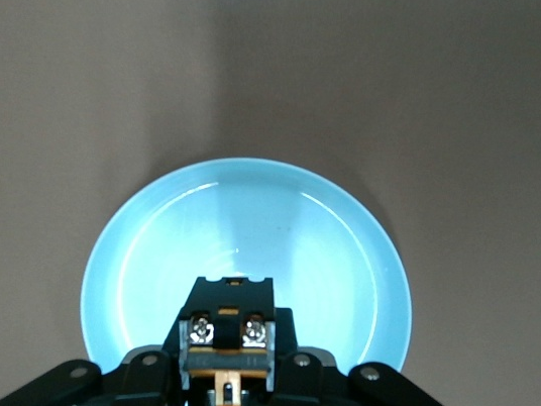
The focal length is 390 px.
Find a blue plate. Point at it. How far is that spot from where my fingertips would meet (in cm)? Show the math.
Where the fingertips would meet: at (234, 343), depth ≈ 16.4 cm
Blue plate: at (254, 218), depth ≈ 21.7 cm
Forward = object depth − fingertip depth = 21.7 − 16.4 = 5.3 cm
Right of the fingertips ≈ 0.8 cm
Down from the fingertips ≈ -4.9 cm
Straight-line distance = √(forward² + right² + down²) = √(5.3² + 0.8² + (-4.9)²) = 7.3 cm
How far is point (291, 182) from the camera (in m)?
0.209
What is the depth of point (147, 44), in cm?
21.0
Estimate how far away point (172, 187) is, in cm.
21.1
